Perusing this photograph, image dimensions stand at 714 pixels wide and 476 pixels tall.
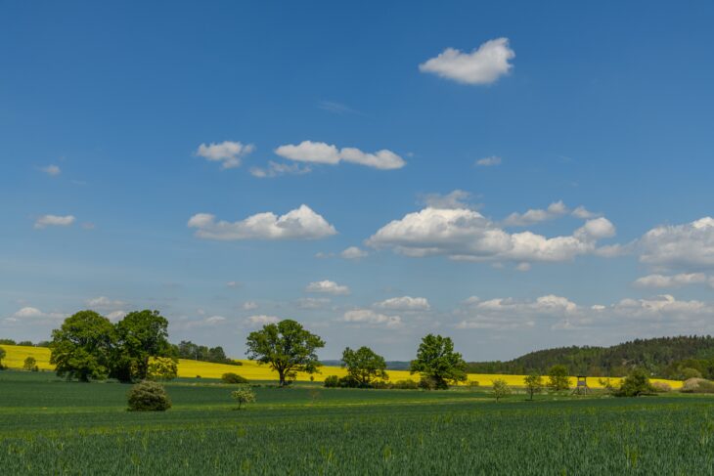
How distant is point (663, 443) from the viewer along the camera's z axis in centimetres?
2539

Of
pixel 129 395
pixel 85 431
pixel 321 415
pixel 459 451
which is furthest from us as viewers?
pixel 129 395

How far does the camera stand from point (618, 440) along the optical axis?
26.8m

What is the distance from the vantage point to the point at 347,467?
18766 mm

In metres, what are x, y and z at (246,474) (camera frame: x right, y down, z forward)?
(-2.97, 6.39, 17.70)

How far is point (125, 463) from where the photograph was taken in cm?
2153

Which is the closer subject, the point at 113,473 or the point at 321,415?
the point at 113,473

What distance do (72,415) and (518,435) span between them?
136 ft

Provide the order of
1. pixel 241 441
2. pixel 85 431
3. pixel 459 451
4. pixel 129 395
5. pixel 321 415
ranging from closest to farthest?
pixel 459 451
pixel 241 441
pixel 85 431
pixel 321 415
pixel 129 395

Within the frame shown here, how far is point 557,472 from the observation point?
17.5m

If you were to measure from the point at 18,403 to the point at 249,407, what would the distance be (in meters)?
26.3

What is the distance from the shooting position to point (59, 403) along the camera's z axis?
243 ft

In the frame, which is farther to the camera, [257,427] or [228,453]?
[257,427]

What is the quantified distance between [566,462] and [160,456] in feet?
44.0

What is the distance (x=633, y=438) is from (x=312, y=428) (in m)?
16.3

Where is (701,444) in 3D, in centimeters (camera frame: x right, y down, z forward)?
(1293, 774, 2461)

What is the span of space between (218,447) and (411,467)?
10328mm

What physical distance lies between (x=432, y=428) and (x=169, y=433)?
1374 centimetres

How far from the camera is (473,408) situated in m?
64.1

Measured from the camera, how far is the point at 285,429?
35156 millimetres

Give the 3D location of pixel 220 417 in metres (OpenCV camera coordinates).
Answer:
(-10.59, 13.97, 50.91)

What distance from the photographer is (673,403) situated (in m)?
72.1

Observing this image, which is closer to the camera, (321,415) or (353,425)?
(353,425)
